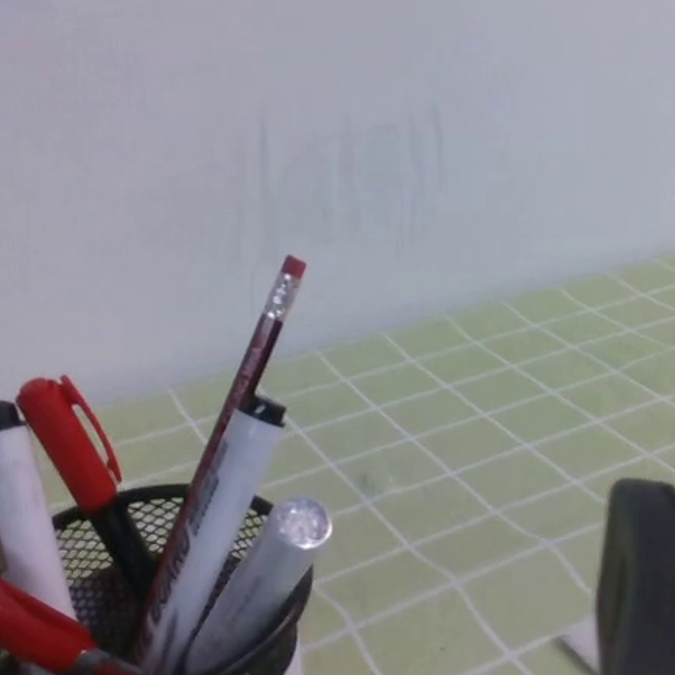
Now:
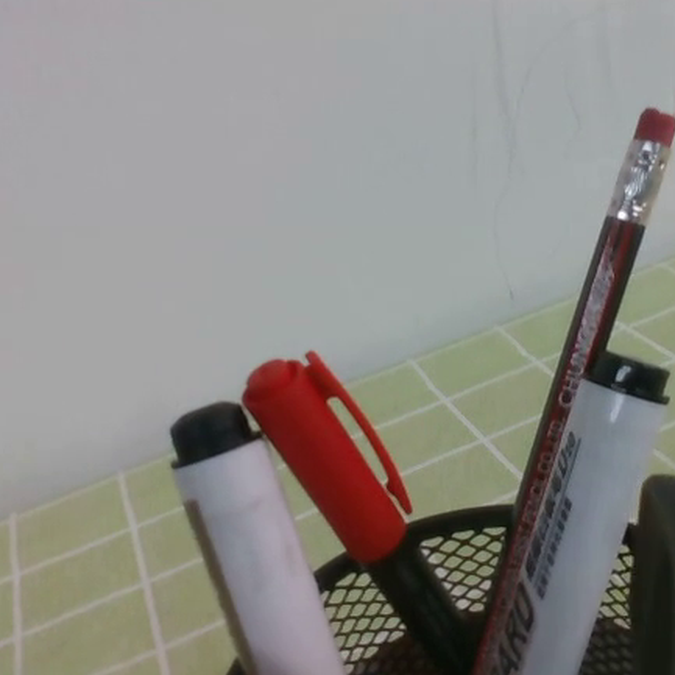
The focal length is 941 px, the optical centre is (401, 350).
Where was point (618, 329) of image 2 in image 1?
[338, 381]
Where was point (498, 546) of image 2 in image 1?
[178, 509]
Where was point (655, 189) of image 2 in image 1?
[291, 301]
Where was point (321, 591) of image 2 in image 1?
[56, 528]
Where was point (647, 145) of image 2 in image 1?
[287, 276]
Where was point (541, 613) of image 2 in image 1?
[193, 545]
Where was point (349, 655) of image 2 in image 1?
[71, 573]
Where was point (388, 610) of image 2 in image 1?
[101, 546]
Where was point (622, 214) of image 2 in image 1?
[271, 314]
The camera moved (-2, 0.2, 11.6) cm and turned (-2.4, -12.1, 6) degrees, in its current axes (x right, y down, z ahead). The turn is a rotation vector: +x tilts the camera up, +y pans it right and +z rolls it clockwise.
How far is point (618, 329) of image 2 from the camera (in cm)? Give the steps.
In image 1: (338, 381)
Lens distortion: small
Corrected for the turn = (338, 381) rotated by (2.4, 12.1, -6) degrees = (539, 338)
Parallax in x = 539 - 618 = -79 px
Pixels from centre = 539 - 401 = 138 px
Depth = (focal length * move right - pixels from centre * move ahead) / parallax = (941 * (-2) - 138 * 11.6) / (-79) = (-1882 - 1600.8) / (-79) = -3482.8 / (-79) = 44.1 cm
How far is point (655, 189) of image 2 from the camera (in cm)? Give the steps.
In image 1: (291, 301)
Lens distortion: small
Corrected for the turn = (291, 301) rotated by (2.4, 12.1, -6) degrees = (484, 263)
Parallax in x = 484 - 655 = -171 px
Pixels from centre = 484 - 401 = 83 px
Depth = (focal length * move right - pixels from centre * move ahead) / parallax = (941 * (-2) - 83 * 11.6) / (-171) = (-1882 - 962.8) / (-171) = -2844.8 / (-171) = 16.6 cm
